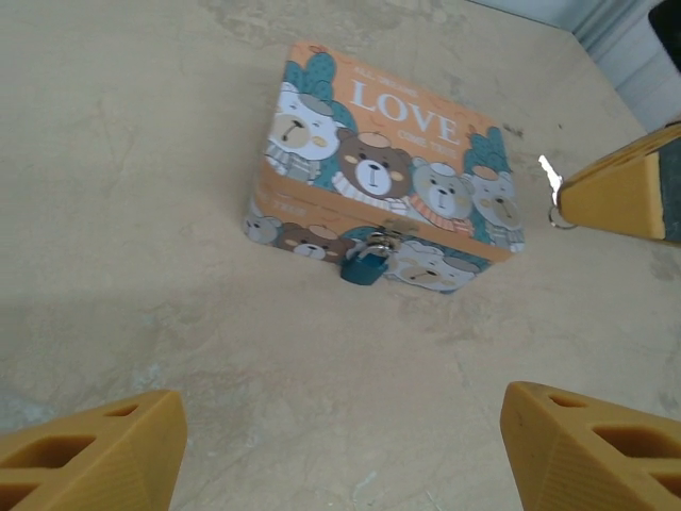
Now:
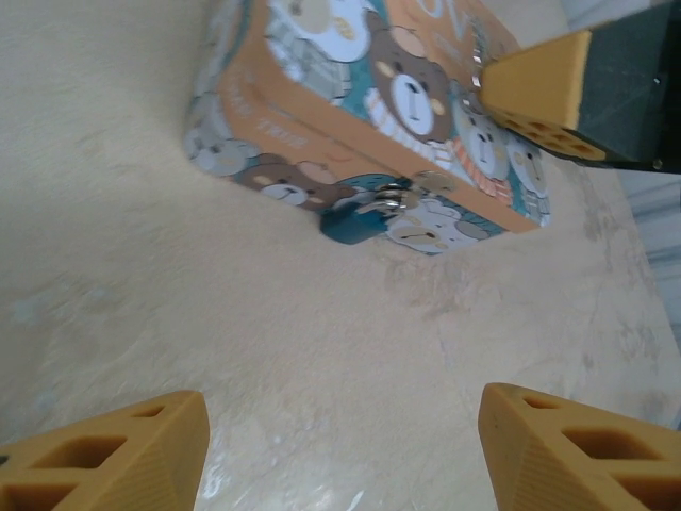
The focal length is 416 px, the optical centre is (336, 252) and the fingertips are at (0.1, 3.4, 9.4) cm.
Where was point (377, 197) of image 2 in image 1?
[369, 244]
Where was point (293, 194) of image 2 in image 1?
[314, 250]
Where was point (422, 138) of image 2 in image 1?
[380, 197]
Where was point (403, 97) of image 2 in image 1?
[365, 173]
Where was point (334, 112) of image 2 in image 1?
[311, 189]
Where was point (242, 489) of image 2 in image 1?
[273, 446]
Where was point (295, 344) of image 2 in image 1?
[318, 353]
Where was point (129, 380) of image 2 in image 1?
[201, 364]
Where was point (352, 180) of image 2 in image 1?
[348, 234]
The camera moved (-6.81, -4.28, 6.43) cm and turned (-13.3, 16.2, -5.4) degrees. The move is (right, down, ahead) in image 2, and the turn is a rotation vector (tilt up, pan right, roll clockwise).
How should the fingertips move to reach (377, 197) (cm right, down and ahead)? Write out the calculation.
In image 1: (369, 244)
Lens distortion: small
Corrected for the turn = (369, 244) rotated by (13.3, -16.2, 5.4) degrees = (254, 141)
Parallax in x = 254 - 377 = -123 px
Pixels from centre = 254 - 336 = -82 px
Depth = (focal length · move right - pixels from centre · move ahead) / parallax = (416 · (-6.81) - (-82) · 6.43) / (-123) = (-2832.96 - (-527.26)) / (-123) = -2305.7 / (-123) = 18.7 cm
Right of the camera = (x - centre x) · depth / focal length = (377 - 336) · 18.7 / 416 = 1.8 cm
Down from the camera = (y - centre y) · depth / focal length = (197 - 252) · 18.7 / 416 = -2.5 cm
From the fingertips = (right, down, depth) - fingertips = (1.8, -2.5, 18.7) - (0.1, 3.4, 9.4) = (1.7, -5.9, 9.3) cm
Between the fingers? no
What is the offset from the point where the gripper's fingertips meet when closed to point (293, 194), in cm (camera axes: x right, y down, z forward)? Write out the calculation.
In image 1: (314, 250)
Lens distortion: small
Corrected for the turn = (314, 250) rotated by (13.3, -16.2, 5.4) degrees = (193, 140)
Parallax in x = 193 - 293 = -100 px
Pixels from centre = 193 - 336 = -143 px
Depth = (focal length · move right - pixels from centre · move ahead) / parallax = (416 · (-6.81) - (-143) · 6.43) / (-100) = (-2832.96 - (-919.49)) / (-100) = -1913.47 / (-100) = 19.1 cm
Right of the camera = (x - centre x) · depth / focal length = (293 - 336) · 19.1 / 416 = -2.0 cm
Down from the camera = (y - centre y) · depth / focal length = (194 - 252) · 19.1 / 416 = -2.7 cm
From the fingertips = (right, down, depth) - fingertips = (-2.0, -2.7, 19.1) - (0.1, 3.4, 9.4) = (-2.1, -6.1, 9.7) cm
Between the fingers? no
